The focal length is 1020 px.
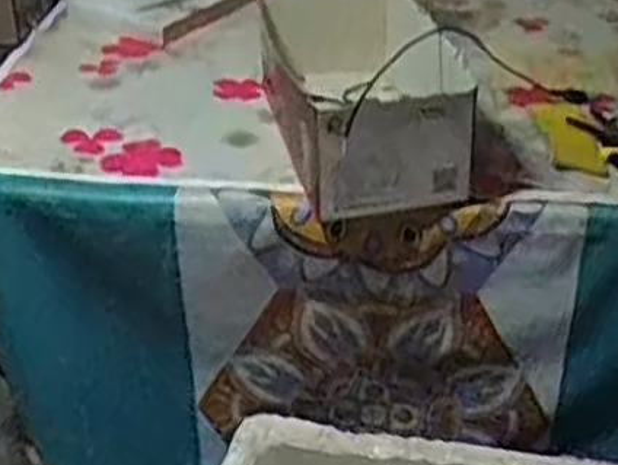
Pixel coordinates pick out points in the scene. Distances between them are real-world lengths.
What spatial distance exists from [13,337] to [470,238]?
0.388 meters

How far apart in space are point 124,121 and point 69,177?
13.1cm

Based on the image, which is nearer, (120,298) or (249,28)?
(120,298)

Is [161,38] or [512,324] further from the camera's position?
[161,38]

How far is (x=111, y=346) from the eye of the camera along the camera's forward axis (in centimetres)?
86.9

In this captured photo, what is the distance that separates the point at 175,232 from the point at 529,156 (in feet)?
0.958

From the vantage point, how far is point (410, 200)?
2.501ft

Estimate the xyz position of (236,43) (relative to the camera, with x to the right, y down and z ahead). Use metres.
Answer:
(-0.073, -0.192, 1.046)

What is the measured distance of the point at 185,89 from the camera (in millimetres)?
945

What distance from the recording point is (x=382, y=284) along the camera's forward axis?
0.818 meters

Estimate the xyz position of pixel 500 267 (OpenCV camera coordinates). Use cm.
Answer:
(15.3, 2.8, 81.3)

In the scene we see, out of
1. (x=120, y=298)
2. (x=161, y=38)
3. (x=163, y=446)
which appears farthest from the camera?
(x=161, y=38)

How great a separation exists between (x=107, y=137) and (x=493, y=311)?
35.0 centimetres

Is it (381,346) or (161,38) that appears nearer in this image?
(381,346)

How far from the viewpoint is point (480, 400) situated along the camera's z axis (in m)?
0.883

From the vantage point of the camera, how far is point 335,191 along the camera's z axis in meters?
0.751

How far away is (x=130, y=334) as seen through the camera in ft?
2.829

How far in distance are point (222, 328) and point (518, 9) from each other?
0.445 metres

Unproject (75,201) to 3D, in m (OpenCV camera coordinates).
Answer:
(-0.177, -0.023, 0.786)

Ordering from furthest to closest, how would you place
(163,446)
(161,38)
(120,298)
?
(161,38)
(163,446)
(120,298)

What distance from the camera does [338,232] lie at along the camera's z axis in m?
0.781

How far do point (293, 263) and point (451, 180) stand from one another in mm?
141

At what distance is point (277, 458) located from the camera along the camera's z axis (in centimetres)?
81.9
